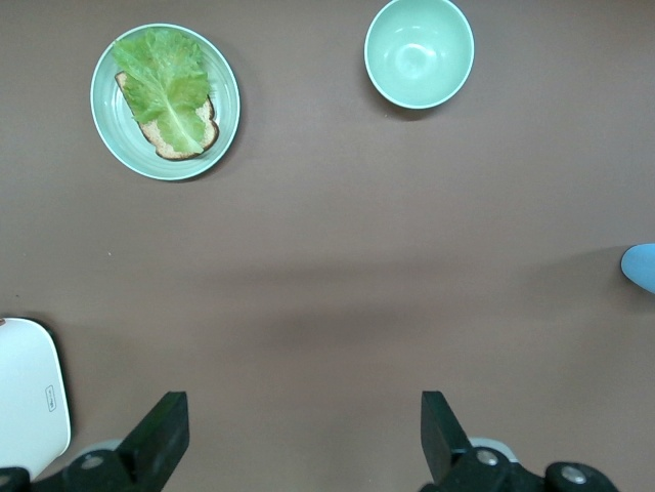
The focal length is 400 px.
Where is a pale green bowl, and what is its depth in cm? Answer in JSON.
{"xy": [420, 52], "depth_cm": 51.6}
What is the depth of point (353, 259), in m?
0.582
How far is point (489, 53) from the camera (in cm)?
53.2
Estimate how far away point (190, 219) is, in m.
0.575
